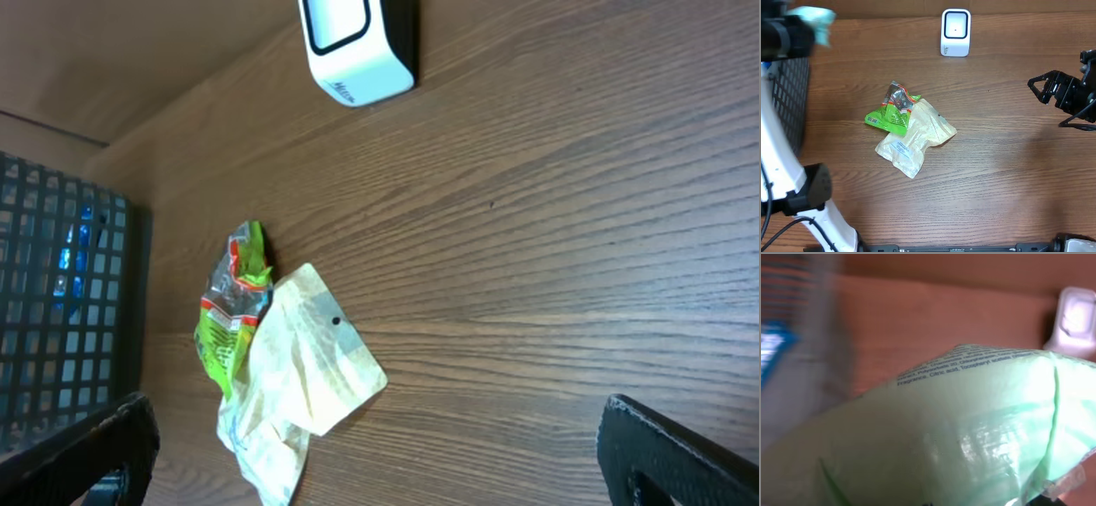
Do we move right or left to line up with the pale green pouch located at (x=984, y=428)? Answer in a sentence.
Relative to the end effector, the pale green pouch located at (x=984, y=428) falls on the right.
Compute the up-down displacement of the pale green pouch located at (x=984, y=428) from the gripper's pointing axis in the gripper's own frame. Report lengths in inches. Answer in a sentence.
The up/down move of the end effector in its own frame that lines it up with the pale green pouch located at (x=984, y=428) is 0.9 inches up.
